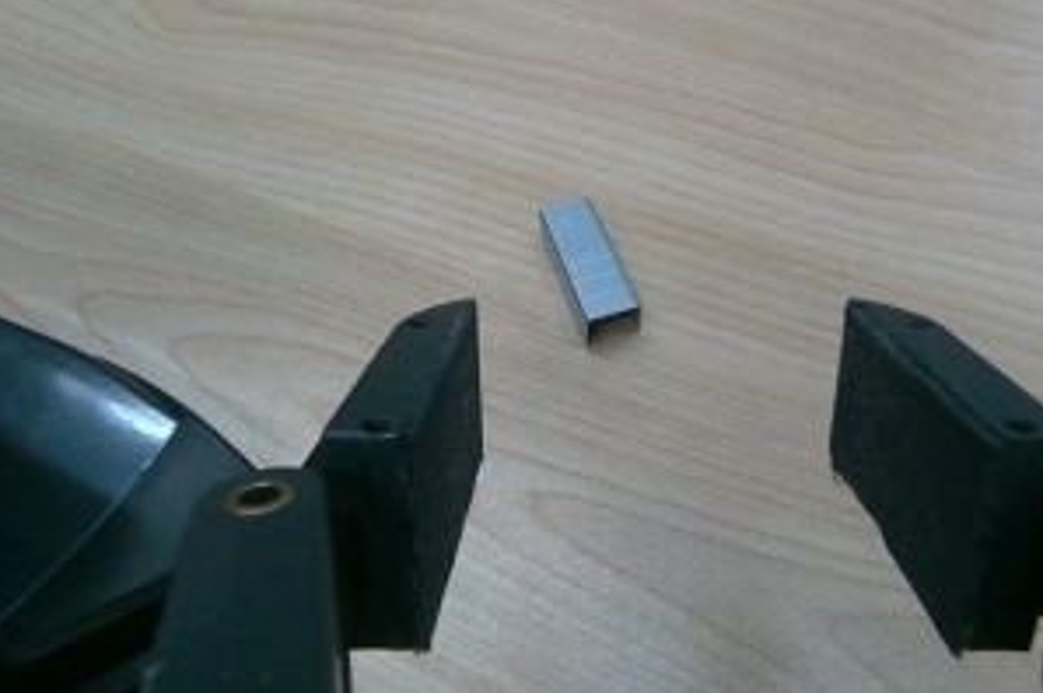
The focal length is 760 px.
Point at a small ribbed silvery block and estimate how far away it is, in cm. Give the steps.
Pixel: (593, 274)
Opposite edges: (560, 279), (619, 256)
Size in the image = sqrt((619 - 560)**2 + (279 - 256)**2) = 63 px
Real size ~ 1.4 cm
Distance from the camera = focal length * real size / size in the image = 760 * 1.4 / 63 = 16.9 cm
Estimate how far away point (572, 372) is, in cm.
16.5
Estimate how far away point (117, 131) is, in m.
0.210
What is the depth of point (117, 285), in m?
0.179
